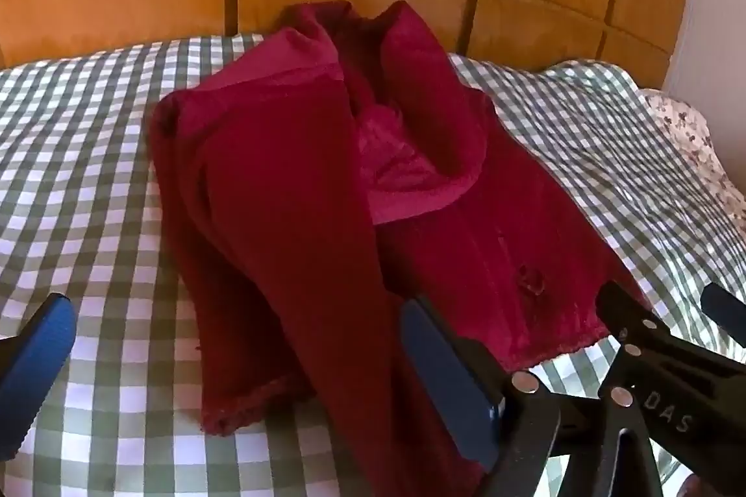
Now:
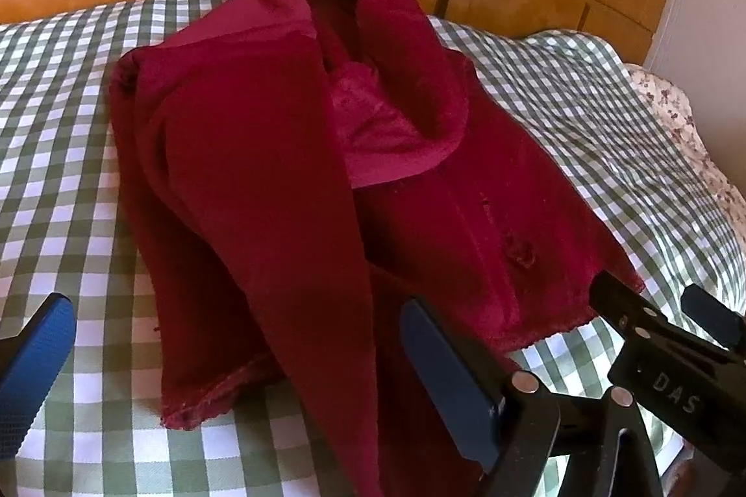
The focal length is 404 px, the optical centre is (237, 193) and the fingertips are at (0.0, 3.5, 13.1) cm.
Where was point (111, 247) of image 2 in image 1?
[156, 276]
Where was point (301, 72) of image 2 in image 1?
[329, 115]
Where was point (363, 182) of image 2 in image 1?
[384, 218]
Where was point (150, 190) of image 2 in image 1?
[192, 225]
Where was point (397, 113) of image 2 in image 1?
[418, 153]
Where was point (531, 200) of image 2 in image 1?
[544, 230]
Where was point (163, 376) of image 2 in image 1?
[203, 390]
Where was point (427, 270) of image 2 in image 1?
[438, 296]
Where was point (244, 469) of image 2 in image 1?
[272, 472]
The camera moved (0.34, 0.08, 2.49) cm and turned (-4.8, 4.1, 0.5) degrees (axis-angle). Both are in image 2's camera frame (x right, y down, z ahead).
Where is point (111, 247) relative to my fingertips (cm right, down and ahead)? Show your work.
In image 1: (156, 276)
Lens distortion: too large to triangulate
Depth by eye ≈ 22.4 cm
Right of the camera ≈ -7.3 cm
Down from the camera ≈ 3.1 cm
Offset = (right, down, depth) - fingertips = (-7.3, 3.1, 22.4) - (0.0, 3.5, 13.1) = (-7.3, -0.4, 9.3) cm
Is that point where the fingertips would close? no
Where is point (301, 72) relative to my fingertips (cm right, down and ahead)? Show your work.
In image 1: (329, 115)
Lens distortion: small
Without the rotation = (329, 115) rotated by (4.8, -4.1, -0.5) degrees = (300, 80)
Shift in y = 80 - 72 = 8 px, too small to triangulate
Depth by eye ≈ 28.1 cm
Right of the camera ≈ 4.6 cm
Down from the camera ≈ -8.8 cm
Offset = (right, down, depth) - fingertips = (4.6, -8.8, 28.1) - (0.0, 3.5, 13.1) = (4.6, -12.3, 15.0) cm
Is that point where the fingertips would close? no
